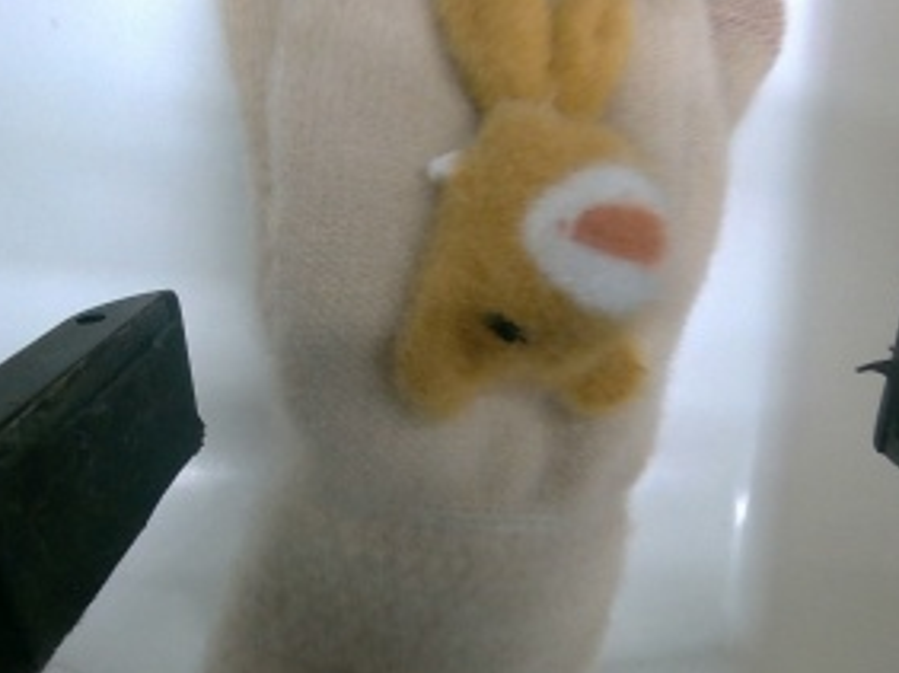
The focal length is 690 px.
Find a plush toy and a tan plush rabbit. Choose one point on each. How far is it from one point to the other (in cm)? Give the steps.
Plush toy: at (476, 298), depth ≈ 9.4 cm
Tan plush rabbit: at (546, 250), depth ≈ 9.0 cm
Gap across the image ≈ 1.1 cm
Depth gap = 9.4 - 9.0 = 0.4 cm
Straight-line distance = √(gap across the image² + depth gap²) = √(1.1² + 0.4²) = 1.2 cm
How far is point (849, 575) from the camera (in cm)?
19.8
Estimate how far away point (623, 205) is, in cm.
9.1
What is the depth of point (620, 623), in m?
0.176
